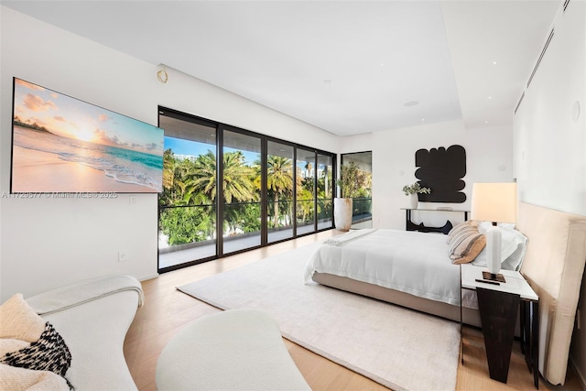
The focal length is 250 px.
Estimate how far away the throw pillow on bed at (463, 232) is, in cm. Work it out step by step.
Endpoints: (447, 237), (478, 224)
Physical size ≈ 39.8 cm
Size in the image = √((478 - 447)² + (237 - 224)²) = 34 px
Distance = focal length × physical size / size in the image = 250 × 39.8 / 34 = 292.6 cm
